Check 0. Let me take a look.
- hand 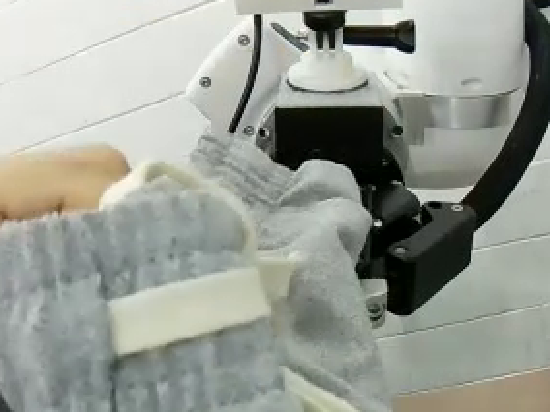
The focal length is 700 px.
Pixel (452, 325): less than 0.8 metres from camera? no
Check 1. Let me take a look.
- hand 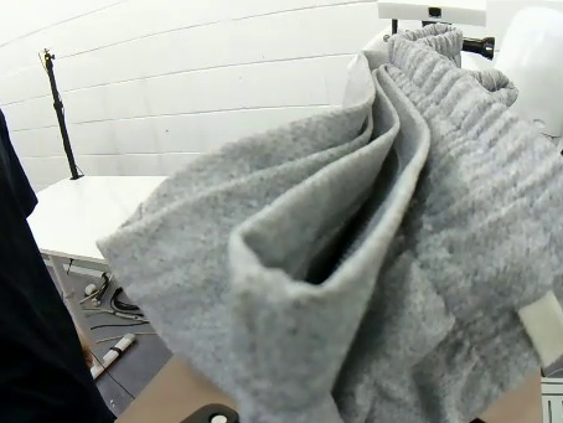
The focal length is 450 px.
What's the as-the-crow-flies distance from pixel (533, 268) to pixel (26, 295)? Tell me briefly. Around 0.68 metres, point to point.
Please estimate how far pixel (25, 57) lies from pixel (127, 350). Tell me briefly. Around 1.63 metres.
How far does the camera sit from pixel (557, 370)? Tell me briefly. About 1.57 metres.
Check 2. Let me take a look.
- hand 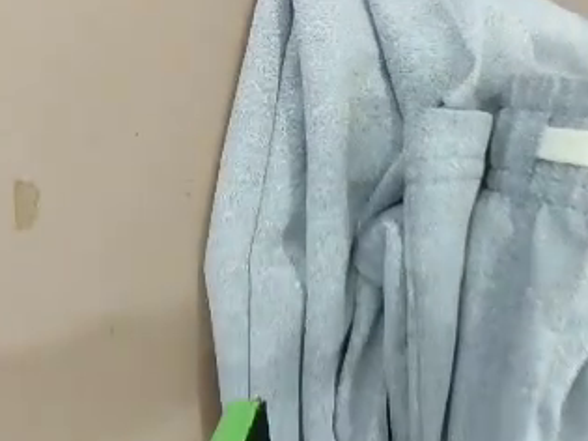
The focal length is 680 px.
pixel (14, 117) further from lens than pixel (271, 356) no
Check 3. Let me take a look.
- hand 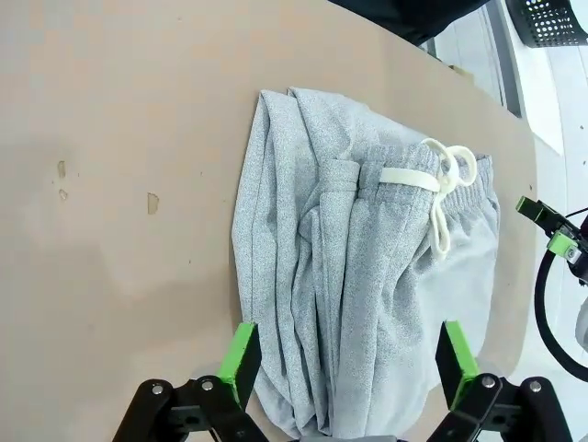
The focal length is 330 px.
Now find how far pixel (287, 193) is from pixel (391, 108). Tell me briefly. They're about 0.16 metres apart.
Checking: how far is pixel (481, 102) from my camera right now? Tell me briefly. That's 0.43 metres.
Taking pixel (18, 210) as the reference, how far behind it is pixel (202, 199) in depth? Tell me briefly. by 0.06 metres
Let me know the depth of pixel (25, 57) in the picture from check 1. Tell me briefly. Roughly 2.06 metres.
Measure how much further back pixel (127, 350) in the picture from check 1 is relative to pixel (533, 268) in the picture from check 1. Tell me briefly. It's 1.88 metres farther away.
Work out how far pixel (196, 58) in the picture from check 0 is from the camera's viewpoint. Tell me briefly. 1.62 metres, roughly.
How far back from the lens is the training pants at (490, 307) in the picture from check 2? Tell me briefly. It's roughly 0.18 metres from the lens.
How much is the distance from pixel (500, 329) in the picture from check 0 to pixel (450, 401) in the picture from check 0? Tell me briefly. About 1.07 metres apart.
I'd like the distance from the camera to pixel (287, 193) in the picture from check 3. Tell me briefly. About 0.22 metres.
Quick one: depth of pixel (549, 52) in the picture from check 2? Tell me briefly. Maybe 0.24 metres.
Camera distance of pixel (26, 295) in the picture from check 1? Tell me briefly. Estimated at 0.59 metres.
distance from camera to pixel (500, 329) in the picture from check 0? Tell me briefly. Somewhere near 1.77 metres.
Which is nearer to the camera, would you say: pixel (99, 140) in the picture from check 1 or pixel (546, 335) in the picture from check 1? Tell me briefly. Going with pixel (546, 335) in the picture from check 1.
